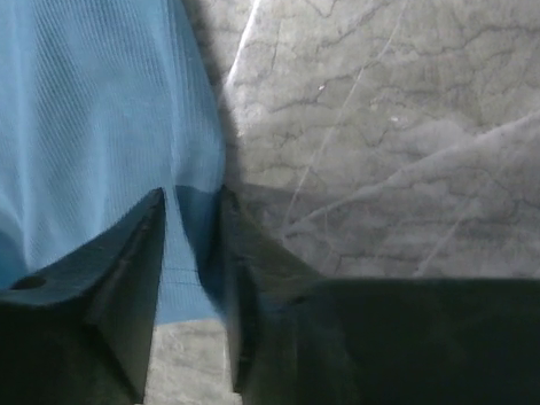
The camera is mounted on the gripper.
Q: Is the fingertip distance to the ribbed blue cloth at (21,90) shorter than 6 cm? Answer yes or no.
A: no
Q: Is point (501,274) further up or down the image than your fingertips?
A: down
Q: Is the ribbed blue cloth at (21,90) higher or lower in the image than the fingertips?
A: higher
